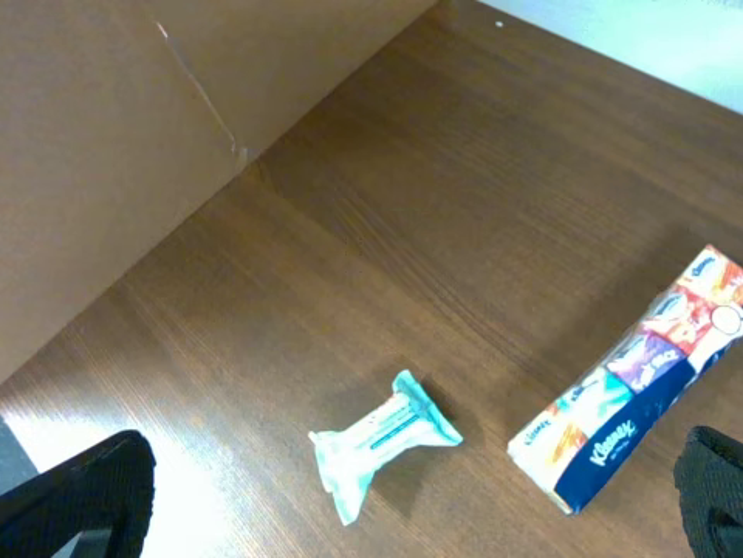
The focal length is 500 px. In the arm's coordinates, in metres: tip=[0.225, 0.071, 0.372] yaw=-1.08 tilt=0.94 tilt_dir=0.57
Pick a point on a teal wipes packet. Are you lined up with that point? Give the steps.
Teal wipes packet: pixel (404, 425)
Where the gripper would land if lowered straight down: (477, 521)
Error right in the picture ≈ -0.061 m
Error up in the picture ≈ 0.073 m
Picture right, in the arm's axes = (cos(yaw), sin(yaw)) = (cos(-1.08), sin(-1.08)) = (0.471, -0.882)
Picture up, in the arm's axes = (-sin(yaw), cos(yaw)) = (0.882, 0.471)
Move = error right * picture right + error up * picture up = -0.061 * (0.471, -0.882) + 0.073 * (0.882, 0.471) = (0.036, 0.088) m
Goal = tip + move = (0.225, 0.071) + (0.036, 0.088) = (0.261, 0.159) m
Distance to move = sqrt(0.036^2 + 0.088^2) = 0.095 m
Lined up (within 0.02 m)? 0.095 >= 0.02, so no
